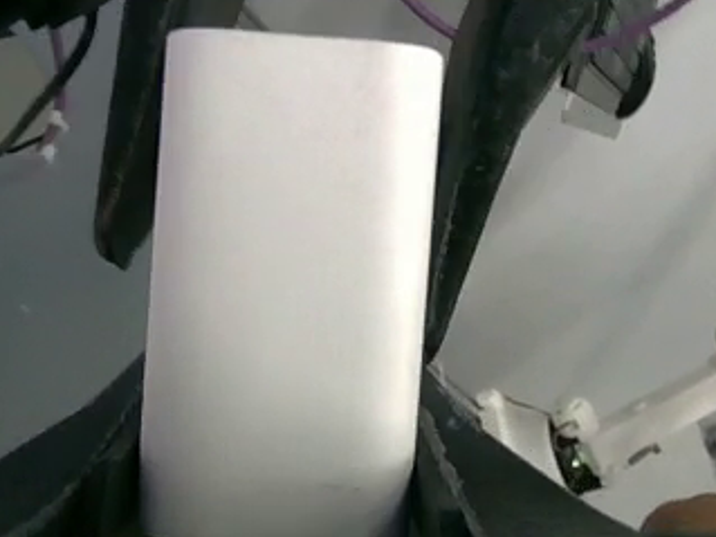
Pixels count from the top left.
**Which has the larger distance to the camera, pixel (59, 255) or pixel (665, 252)? Tell me briefly.**
Pixel (665, 252), I'd say.

**Quick one: pixel (30, 266) nearer the lens than pixel (634, 335)? (Y/N)**
Y

**In this photo, does pixel (461, 448) lie less than 5.3 cm from the point the shot was taken from? (Y/N)**
N

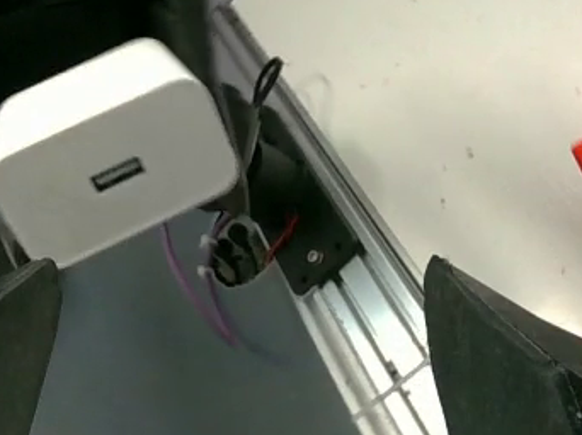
**Which has the larger distance to the camera, pixel (235, 73) or pixel (330, 296)? Tell me briefly.**
Pixel (235, 73), I'd say.

**Quick one: pixel (570, 119) nearer the lens than pixel (313, 303)? (Y/N)**
Y

**In this photo, does pixel (196, 119) lie less than 30 cm from the point the shot was taken from? (Y/N)**
Y

